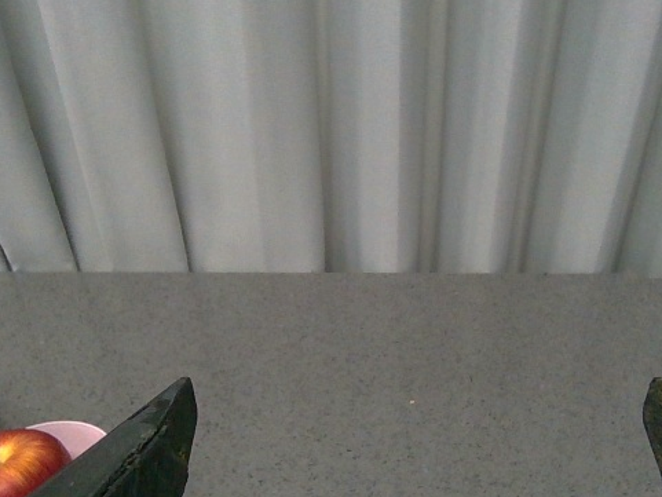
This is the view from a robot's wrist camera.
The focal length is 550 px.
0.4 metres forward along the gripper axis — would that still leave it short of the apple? no
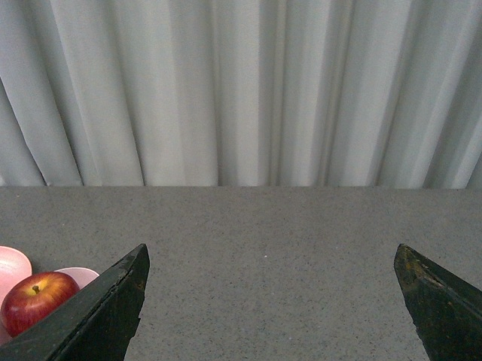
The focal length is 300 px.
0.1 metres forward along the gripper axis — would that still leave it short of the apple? yes
